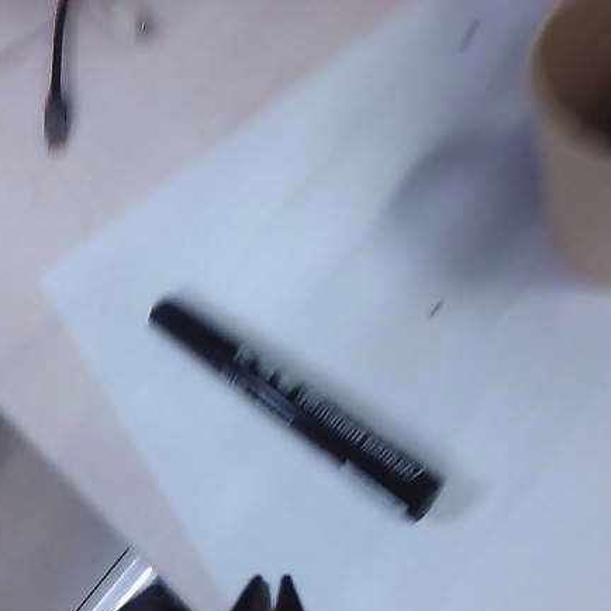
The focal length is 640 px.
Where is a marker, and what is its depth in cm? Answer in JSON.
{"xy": [317, 418], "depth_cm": 23.5}
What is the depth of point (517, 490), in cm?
22.2
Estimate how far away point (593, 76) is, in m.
0.210
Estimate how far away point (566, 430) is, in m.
0.226
